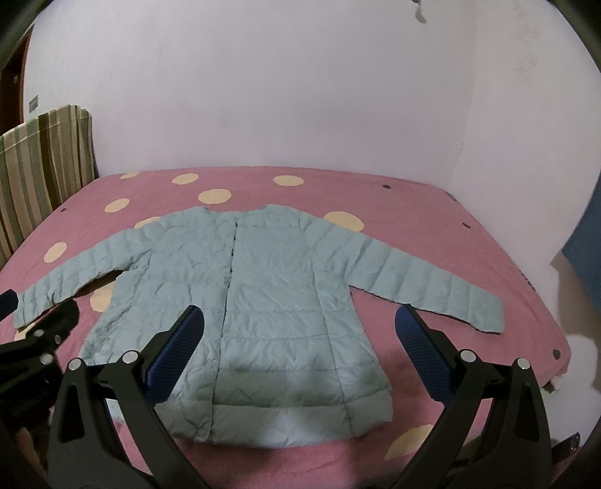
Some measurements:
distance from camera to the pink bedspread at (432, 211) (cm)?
77.5 centimetres
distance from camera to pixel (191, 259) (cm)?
44.7 centimetres
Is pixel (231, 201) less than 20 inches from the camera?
no
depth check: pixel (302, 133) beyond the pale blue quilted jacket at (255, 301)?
yes
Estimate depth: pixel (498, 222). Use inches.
26.0 inches
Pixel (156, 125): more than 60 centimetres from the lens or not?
yes
